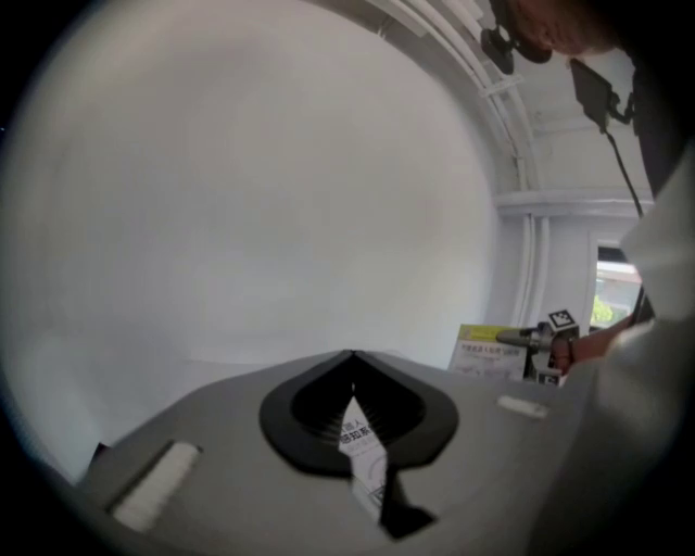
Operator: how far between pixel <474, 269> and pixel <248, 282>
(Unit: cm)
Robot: 128.8 centimetres
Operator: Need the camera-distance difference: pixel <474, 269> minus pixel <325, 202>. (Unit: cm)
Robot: Pixel <474, 269> is farther by 51.4 centimetres.
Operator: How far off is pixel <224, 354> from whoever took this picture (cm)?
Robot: The camera is 38.2 centimetres from pixel <224, 354>.
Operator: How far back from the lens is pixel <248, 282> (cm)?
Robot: Its depth is about 39.6 centimetres.
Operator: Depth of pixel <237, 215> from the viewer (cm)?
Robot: That's 35.5 centimetres.
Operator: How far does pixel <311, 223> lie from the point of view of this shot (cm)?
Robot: That's 45.3 centimetres.
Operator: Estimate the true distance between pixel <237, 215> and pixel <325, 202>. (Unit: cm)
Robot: It comes to 24.6 centimetres.
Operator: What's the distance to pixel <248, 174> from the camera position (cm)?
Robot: Somewhere near 34.7 centimetres.
